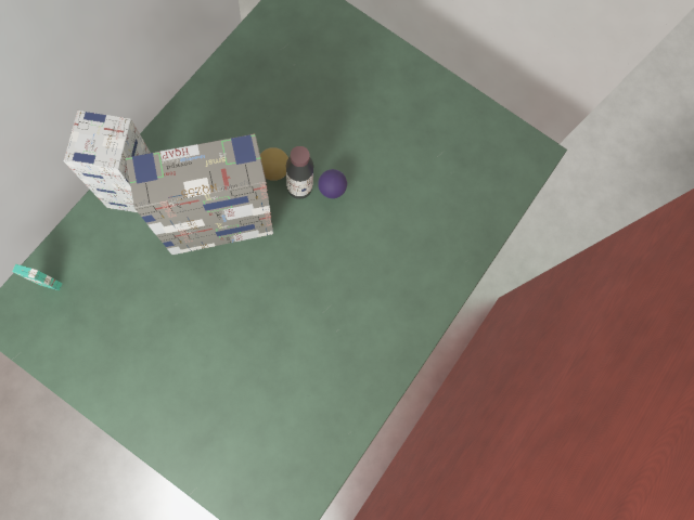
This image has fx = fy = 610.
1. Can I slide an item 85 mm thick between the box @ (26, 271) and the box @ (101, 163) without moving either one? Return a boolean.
True
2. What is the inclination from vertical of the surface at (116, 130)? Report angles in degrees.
90
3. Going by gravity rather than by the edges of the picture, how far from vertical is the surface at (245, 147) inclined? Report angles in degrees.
90
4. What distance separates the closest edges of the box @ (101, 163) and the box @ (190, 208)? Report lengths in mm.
22
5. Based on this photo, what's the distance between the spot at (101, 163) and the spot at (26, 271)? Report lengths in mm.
213
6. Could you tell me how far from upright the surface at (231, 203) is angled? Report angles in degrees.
0
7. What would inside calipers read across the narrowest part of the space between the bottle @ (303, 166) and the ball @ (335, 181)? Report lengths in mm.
9
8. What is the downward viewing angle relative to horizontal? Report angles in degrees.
75
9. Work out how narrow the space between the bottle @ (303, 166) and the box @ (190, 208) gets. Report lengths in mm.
41
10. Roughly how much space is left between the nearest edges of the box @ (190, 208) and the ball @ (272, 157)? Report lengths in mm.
22
